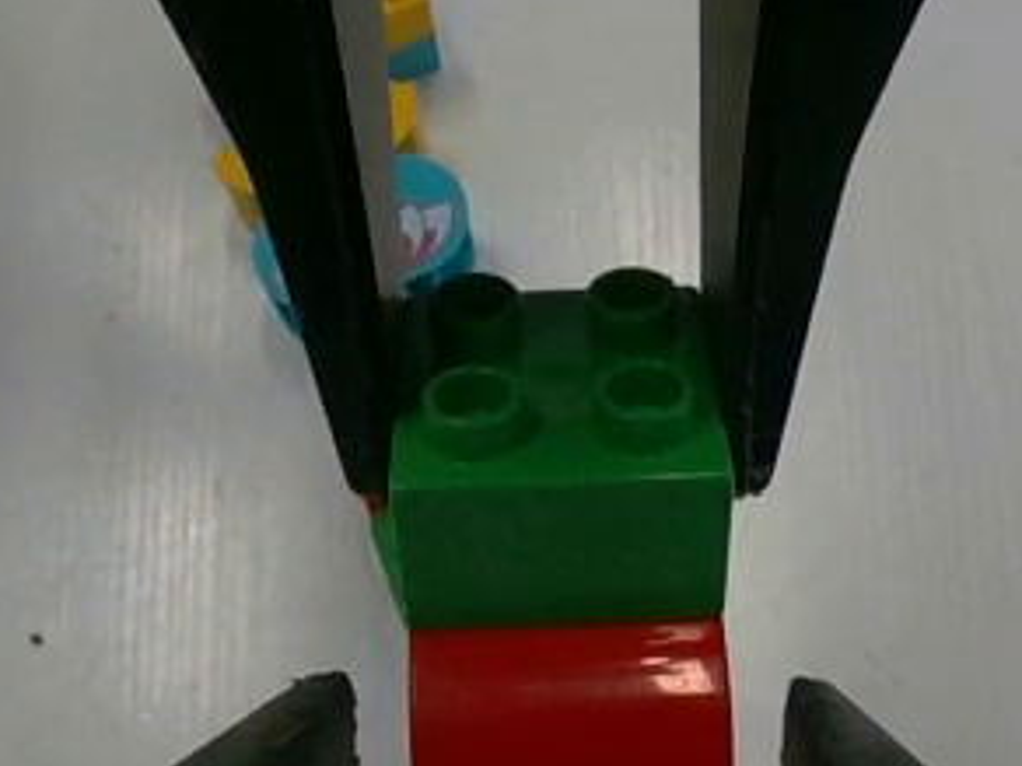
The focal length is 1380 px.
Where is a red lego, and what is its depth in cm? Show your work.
Position in the image: (572, 746)
Edge pixels: (415, 753), (730, 740)
Apparent size = √((730 − 415)² + (753 − 740)²) = 315 px
True size ≈ 3.0 cm
Depth = focal length × true size / apparent size = 1380 × 3.0 / 315 = 13.1 cm
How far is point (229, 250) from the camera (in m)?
0.42
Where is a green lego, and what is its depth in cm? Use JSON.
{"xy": [558, 459], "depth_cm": 12.4}
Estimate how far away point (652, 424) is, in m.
0.12
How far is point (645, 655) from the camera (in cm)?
13.3
